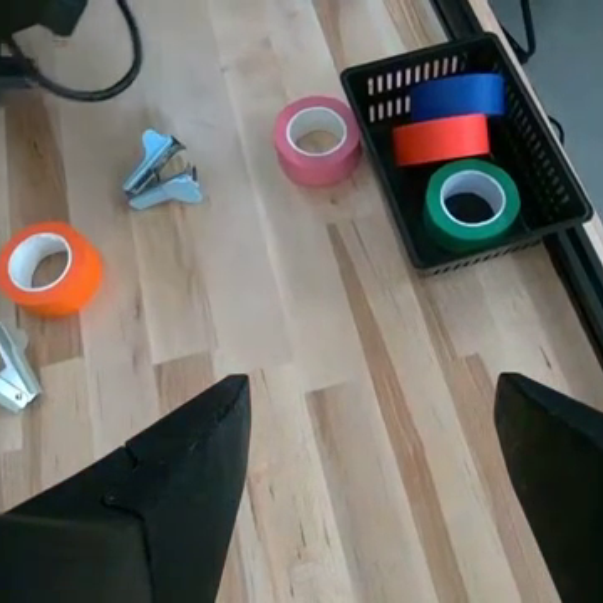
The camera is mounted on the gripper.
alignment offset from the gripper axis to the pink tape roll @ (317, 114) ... 2 centimeters left, then 4 centimeters up.
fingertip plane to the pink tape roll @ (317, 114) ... 32 centimeters.
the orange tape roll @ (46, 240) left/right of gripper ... Left.
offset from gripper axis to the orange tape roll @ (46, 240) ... 20 centimeters left, then 3 centimeters down.
